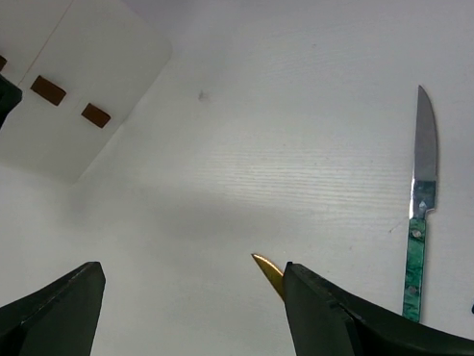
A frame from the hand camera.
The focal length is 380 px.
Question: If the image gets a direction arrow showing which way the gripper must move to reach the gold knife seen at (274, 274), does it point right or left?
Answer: Right

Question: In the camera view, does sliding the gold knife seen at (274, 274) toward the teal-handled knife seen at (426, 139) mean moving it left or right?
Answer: Right

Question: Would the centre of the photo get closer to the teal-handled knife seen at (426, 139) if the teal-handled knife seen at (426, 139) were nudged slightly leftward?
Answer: Yes

